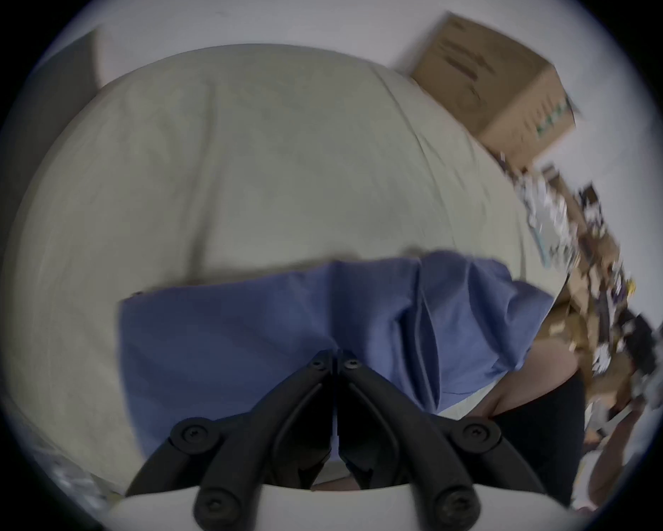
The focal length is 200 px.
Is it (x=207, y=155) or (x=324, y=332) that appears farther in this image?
(x=207, y=155)

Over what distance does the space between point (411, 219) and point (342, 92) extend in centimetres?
33.8

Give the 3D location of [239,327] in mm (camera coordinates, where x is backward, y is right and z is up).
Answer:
(-134, -67, -45)

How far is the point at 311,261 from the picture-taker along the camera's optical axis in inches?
6.73

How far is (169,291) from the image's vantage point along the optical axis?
126mm

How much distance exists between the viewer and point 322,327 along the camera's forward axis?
14.3cm

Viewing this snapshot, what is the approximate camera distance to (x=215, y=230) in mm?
157

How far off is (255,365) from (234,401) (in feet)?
0.110

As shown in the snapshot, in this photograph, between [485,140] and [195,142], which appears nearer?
[195,142]

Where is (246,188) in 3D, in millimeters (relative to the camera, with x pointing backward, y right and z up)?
(-180, -84, 76)

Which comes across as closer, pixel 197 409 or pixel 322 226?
pixel 197 409

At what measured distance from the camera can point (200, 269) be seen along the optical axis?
0.142m

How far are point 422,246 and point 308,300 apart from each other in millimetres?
144

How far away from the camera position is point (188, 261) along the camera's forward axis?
0.141m

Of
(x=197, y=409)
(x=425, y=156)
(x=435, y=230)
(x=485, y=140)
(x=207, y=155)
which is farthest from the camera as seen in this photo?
(x=485, y=140)

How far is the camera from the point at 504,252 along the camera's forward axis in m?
0.282

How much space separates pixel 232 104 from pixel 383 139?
9.94 inches

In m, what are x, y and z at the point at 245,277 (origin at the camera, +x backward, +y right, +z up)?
(-0.151, -0.068, -0.009)

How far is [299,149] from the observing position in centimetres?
21.9

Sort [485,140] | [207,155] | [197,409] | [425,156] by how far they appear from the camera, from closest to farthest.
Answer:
1. [197,409]
2. [207,155]
3. [425,156]
4. [485,140]

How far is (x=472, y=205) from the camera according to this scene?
0.294 metres

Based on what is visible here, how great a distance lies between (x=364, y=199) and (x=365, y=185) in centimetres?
2.3

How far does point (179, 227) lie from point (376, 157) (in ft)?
0.834
